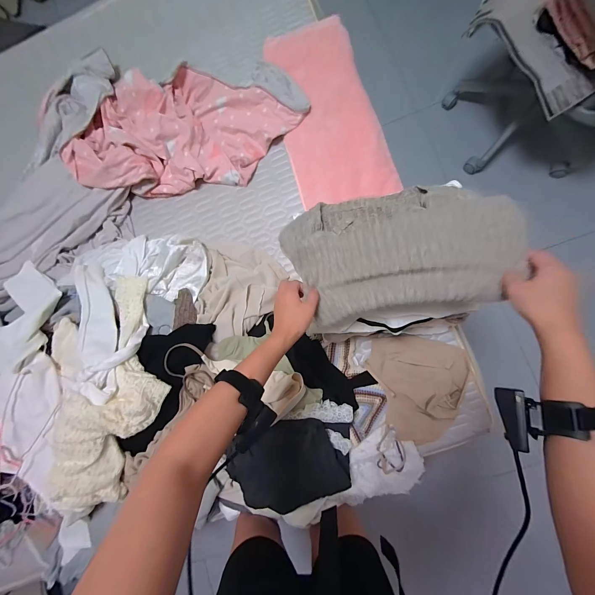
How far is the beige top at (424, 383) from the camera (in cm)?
71.0
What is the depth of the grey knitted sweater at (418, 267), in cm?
45.1
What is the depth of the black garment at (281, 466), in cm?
64.3
